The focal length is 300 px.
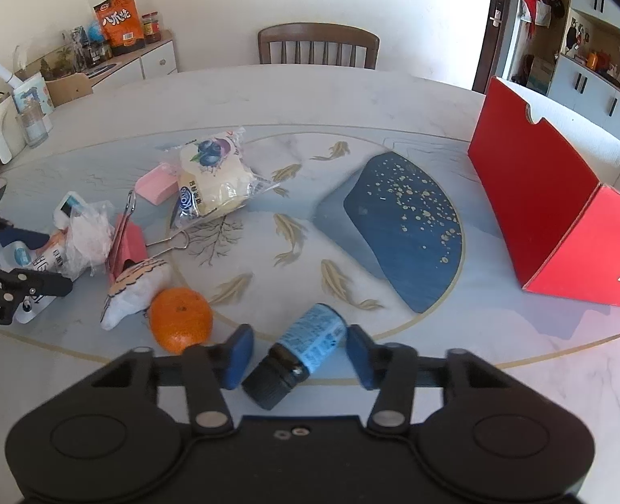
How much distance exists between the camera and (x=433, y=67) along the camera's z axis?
1016 millimetres

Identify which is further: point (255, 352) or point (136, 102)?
point (136, 102)

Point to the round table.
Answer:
(348, 92)

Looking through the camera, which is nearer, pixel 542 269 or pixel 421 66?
pixel 542 269

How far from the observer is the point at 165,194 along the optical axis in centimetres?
24.2

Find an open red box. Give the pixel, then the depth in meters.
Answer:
(550, 205), 0.161 meters

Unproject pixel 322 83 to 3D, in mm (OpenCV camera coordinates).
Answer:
(22, -281, 445)

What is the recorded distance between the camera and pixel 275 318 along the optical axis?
0.174m

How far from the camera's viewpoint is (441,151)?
0.315 m

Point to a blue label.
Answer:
(300, 354)

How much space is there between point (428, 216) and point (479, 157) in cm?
12.7

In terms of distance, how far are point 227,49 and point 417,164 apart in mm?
1093

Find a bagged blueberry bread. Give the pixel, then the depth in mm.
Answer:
(211,177), 199 mm

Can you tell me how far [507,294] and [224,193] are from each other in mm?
220

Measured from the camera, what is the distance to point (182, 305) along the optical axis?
0.144 metres

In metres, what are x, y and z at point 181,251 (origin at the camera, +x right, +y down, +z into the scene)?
(-0.093, -0.001, 0.205)

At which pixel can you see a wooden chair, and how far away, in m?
(318, 33), 0.891 m

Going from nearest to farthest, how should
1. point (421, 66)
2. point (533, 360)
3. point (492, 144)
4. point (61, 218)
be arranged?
point (533, 360) < point (61, 218) < point (492, 144) < point (421, 66)

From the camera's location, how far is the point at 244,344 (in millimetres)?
117

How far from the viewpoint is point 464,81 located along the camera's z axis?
1.047m

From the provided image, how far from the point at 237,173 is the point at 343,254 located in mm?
94

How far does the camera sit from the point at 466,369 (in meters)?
0.074
